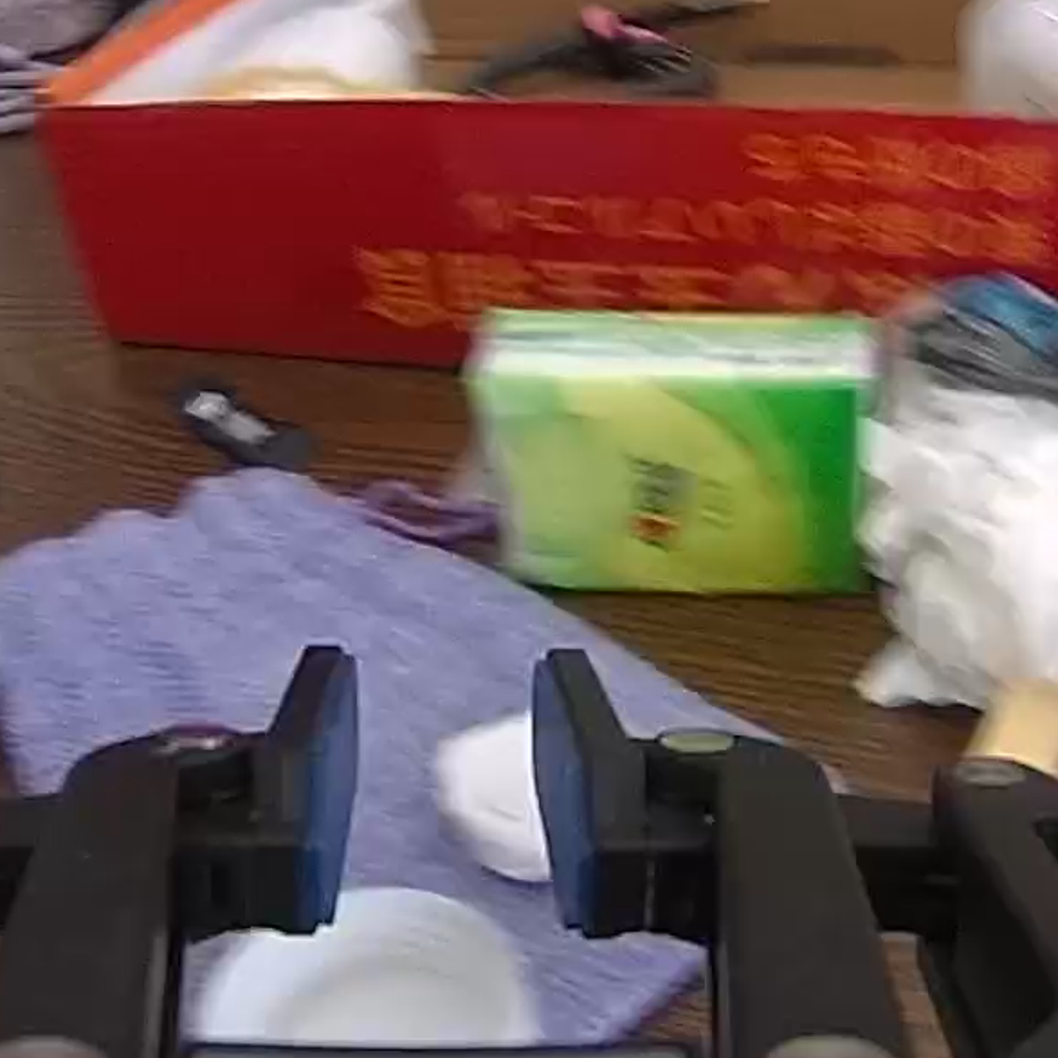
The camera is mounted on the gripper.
> To lose sight of the red box at [233, 222] as quickly as possible by panning, which way should the camera go, left or right?
Right.
> If the red box at [233, 222] were knocked straight sideways toward the closer of the photo's left and right edges, which edge would it head for, left or right?
Left.
